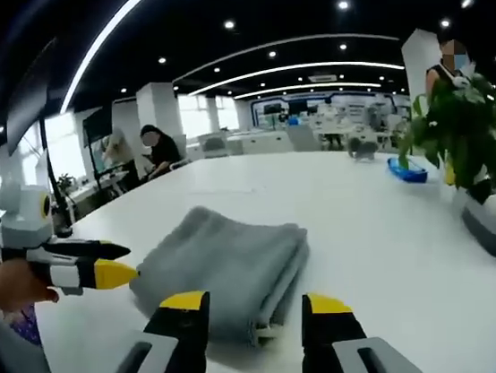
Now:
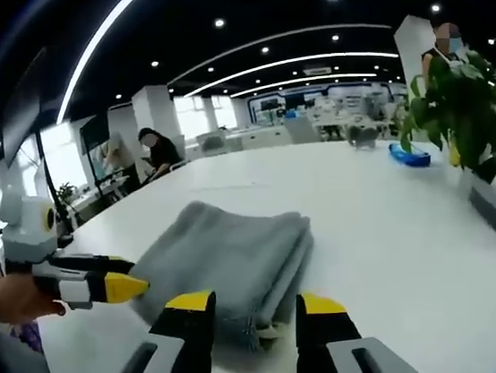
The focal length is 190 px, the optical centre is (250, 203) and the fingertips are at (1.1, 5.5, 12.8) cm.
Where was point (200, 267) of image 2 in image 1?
[204, 271]
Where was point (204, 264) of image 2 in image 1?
[208, 268]
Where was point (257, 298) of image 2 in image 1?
[257, 301]
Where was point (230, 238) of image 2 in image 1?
[235, 245]
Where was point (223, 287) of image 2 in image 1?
[225, 290]
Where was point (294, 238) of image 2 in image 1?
[291, 248]
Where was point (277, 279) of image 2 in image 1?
[275, 284]
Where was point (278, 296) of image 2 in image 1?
[276, 300]
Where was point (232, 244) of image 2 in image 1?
[234, 250]
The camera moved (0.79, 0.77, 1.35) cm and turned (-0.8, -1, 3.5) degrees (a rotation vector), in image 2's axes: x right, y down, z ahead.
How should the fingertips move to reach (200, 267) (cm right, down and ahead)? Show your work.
Match in image 1: (204, 271)
Lens distortion: small
Without the rotation = (204, 271) rotated by (0.8, 1, -3.5) degrees = (212, 270)
Shift in x = 212 - 200 = 12 px
Pixels from centre = 212 - 250 = -38 px
Depth = (focal length * move right - pixels from centre * move ahead) / shift = (190 * 0.79 - (-38) * 1.35) / 12 = (150.1 - (-51.3)) / 12 = 201.4 / 12 = 16.8 cm
Right of the camera ~ -4.8 cm
Down from the camera ~ 6.0 cm
From the fingertips = (right, down, depth) - fingertips = (-4.8, 6.0, 16.8) - (1.1, 5.5, 12.8) = (-5.9, 0.5, 4.0) cm
Between the fingers? no
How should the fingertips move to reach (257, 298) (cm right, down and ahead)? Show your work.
Match in image 1: (257, 301)
Lens distortion: small
Without the rotation = (257, 301) rotated by (0.8, 1, -3.5) degrees = (266, 297)
Shift in x = 266 - 257 = 9 px, too small to triangulate
Depth by eye ~ 12.9 cm
Right of the camera ~ 0.5 cm
Down from the camera ~ 7.0 cm
From the fingertips = (right, down, depth) - fingertips = (0.5, 7.0, 12.9) - (1.1, 5.5, 12.8) = (-0.6, 1.5, 0.1) cm
Between the fingers? maybe
